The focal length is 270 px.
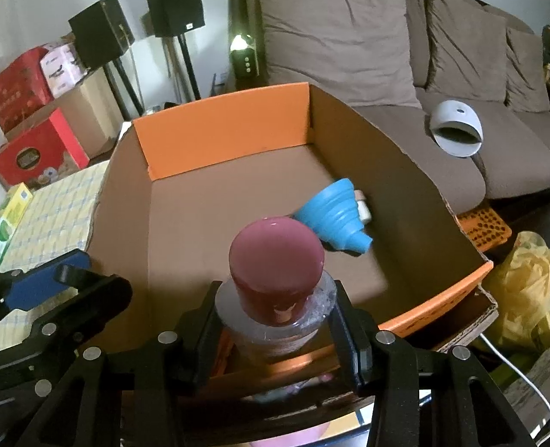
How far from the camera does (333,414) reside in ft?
0.339

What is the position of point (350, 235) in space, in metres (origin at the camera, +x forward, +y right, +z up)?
(0.225, 0.066, -0.011)

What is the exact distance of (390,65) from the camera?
70.9 cm

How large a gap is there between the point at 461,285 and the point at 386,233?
0.411 feet

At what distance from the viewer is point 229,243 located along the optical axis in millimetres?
261

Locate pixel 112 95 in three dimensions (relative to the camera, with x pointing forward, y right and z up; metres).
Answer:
(0.793, -0.627, 0.490)

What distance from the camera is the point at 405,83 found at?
742 millimetres

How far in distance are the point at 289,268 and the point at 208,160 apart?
0.302m

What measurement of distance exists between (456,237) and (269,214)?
187mm

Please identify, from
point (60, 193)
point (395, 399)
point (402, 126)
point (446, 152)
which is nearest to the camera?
point (395, 399)

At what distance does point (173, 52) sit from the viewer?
34.53 inches

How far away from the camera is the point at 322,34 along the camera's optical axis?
64.6 cm

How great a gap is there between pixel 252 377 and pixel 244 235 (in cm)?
6.4

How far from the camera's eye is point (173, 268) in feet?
0.796

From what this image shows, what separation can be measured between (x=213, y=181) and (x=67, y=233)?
0.225m

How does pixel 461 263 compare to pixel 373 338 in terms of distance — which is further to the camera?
pixel 461 263

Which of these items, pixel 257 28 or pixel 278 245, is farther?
pixel 257 28

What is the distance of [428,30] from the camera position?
2.325 feet

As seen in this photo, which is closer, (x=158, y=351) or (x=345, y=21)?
(x=158, y=351)

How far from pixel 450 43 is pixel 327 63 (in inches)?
23.36

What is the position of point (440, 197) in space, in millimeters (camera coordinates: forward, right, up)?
(159, 116, 18)

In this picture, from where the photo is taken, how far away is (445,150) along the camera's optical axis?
0.603m

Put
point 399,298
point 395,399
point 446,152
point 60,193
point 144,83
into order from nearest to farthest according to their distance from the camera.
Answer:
point 395,399
point 399,298
point 60,193
point 446,152
point 144,83
